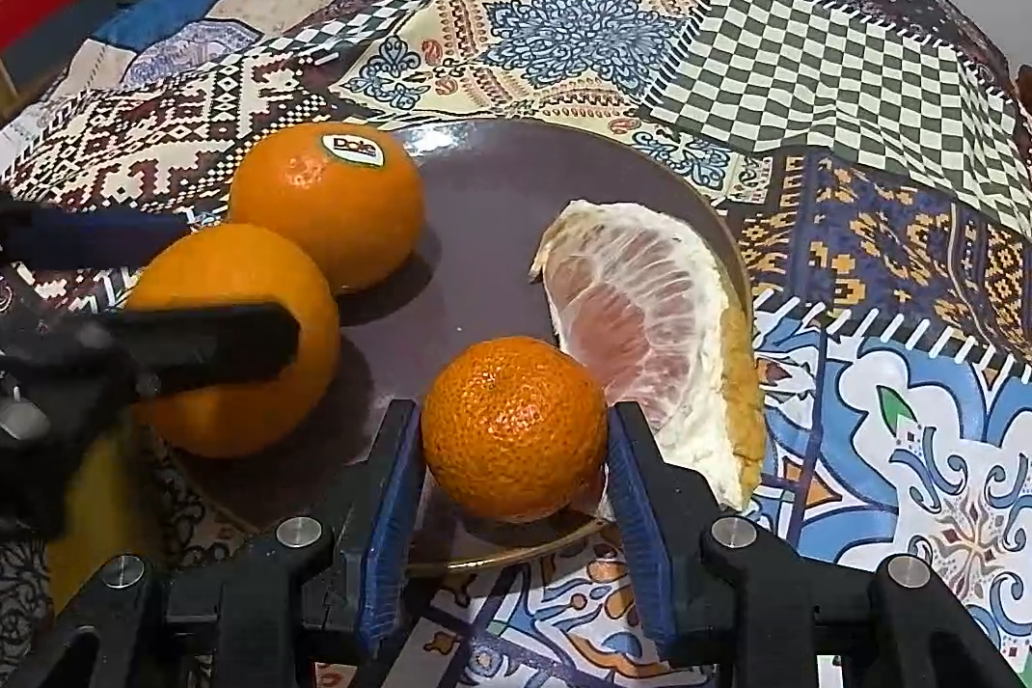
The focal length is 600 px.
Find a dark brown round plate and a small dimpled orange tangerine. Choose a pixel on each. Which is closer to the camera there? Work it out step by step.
Dark brown round plate: pixel (527, 178), depth: about 23.4 cm
Small dimpled orange tangerine: pixel (514, 429), depth: about 10.5 cm
Depths: 10.5 < 23.4
Answer: small dimpled orange tangerine
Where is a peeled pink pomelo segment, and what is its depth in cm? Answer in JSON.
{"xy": [652, 333], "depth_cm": 14.6}
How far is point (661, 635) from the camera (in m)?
0.07
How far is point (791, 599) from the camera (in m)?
0.06
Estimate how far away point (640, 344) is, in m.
0.14
